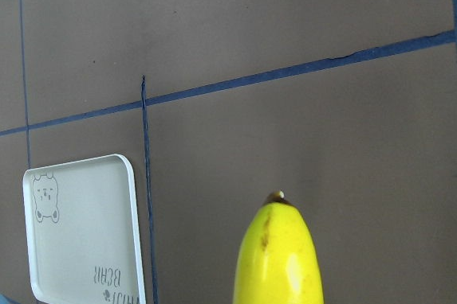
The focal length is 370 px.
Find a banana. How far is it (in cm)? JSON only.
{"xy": [277, 297], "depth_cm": 13.7}
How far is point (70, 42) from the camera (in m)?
0.662
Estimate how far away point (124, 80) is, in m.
0.565
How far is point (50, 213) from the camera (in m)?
0.725
